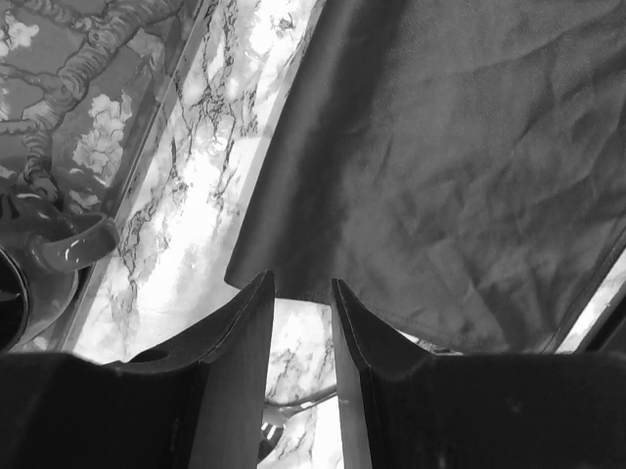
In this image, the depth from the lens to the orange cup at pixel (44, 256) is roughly 5.9 inches.
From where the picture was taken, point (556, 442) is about 1.1 inches away.
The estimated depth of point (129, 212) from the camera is 8.1 inches.
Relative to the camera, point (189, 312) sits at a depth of 9.0 inches.
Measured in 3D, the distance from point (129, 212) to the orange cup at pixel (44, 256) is 2.4 inches.
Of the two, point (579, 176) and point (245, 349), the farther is point (579, 176).
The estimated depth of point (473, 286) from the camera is 9.6 inches.
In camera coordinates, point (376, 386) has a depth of 1.7 inches.
